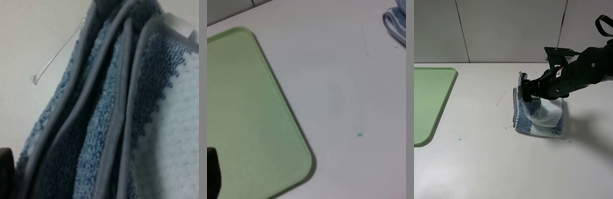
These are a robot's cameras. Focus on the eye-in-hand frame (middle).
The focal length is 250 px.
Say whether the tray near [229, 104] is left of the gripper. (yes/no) yes
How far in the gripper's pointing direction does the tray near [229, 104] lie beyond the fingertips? About 13.3in, forward only.
